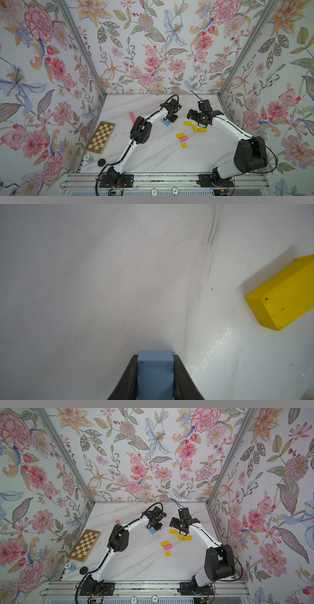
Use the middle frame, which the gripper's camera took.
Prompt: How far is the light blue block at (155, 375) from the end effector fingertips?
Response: 14 millimetres

